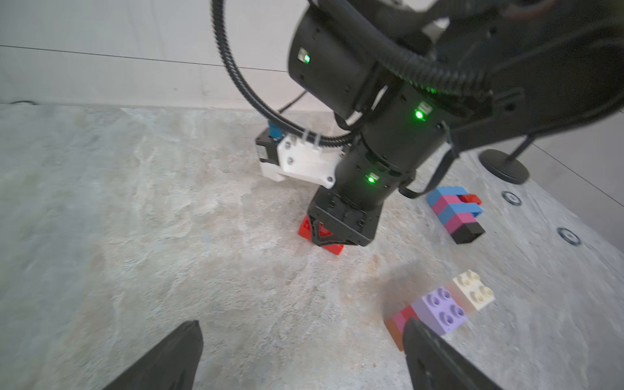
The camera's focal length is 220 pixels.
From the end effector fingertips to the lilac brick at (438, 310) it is 6.5 in.
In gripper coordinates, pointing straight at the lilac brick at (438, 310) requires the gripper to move down.
